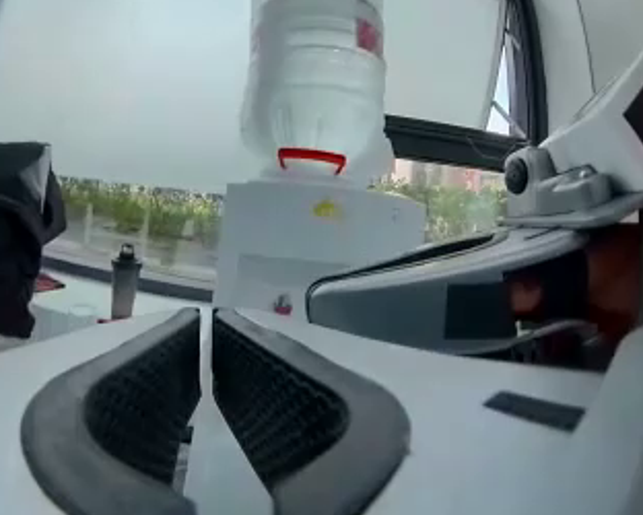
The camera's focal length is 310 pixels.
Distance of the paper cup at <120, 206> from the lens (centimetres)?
Can't see any paper cup.

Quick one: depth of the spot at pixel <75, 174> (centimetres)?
92.2 cm.

